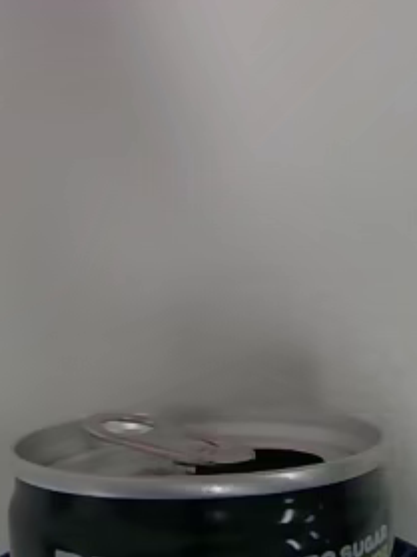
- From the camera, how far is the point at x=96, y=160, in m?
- 0.152 meters
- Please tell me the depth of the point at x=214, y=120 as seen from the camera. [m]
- 0.151 meters
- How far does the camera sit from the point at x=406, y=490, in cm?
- 13.8 centimeters
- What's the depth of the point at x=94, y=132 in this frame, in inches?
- 6.0 inches
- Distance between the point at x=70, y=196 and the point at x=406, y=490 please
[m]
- 0.082 meters
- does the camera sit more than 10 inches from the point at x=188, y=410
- no
